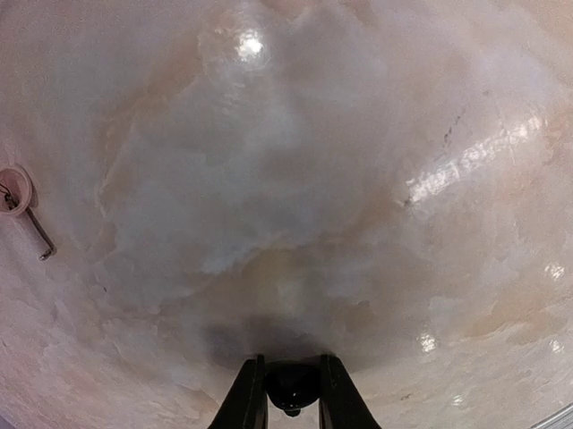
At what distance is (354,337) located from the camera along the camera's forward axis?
0.287 feet

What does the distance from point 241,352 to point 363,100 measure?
8.1 centimetres

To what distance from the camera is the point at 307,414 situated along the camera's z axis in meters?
0.108

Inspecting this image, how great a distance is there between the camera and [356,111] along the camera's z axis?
0.061 m

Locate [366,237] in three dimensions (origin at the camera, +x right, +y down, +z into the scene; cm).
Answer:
(1.9, 0.5, 7.3)

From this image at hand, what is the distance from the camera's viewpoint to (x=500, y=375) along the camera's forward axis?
95mm

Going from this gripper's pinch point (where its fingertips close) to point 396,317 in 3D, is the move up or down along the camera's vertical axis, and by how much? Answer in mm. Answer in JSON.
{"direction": "up", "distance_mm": 21}

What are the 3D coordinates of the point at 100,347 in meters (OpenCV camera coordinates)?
(-0.074, 0.052, 0.103)

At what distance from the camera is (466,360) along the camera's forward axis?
9.1 centimetres

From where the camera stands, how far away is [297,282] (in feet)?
0.263

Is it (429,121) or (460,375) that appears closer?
(429,121)

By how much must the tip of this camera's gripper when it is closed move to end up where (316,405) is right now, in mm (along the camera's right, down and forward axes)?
(10, 22, 11)

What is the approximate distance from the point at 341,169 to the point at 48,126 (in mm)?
77

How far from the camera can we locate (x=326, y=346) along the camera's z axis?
0.090m

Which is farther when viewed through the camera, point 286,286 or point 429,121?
point 286,286

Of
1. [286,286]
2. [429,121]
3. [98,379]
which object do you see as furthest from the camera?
[98,379]

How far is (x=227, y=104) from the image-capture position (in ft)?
0.205

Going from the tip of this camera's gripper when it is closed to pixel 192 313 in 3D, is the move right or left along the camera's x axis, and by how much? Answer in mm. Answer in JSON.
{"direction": "left", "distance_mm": 29}

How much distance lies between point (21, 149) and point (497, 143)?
0.128 m

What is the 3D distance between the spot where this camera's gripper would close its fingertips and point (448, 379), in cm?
5.9

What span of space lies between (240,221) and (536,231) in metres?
0.080

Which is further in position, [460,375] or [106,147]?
[460,375]

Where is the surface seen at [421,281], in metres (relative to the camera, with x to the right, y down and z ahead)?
(0.035, 0.018, 0.078)

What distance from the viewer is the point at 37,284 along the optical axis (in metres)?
0.092

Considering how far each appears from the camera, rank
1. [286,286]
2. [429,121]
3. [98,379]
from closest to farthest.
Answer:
[429,121], [286,286], [98,379]

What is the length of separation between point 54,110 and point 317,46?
0.224 ft

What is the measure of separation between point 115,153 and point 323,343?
78 mm
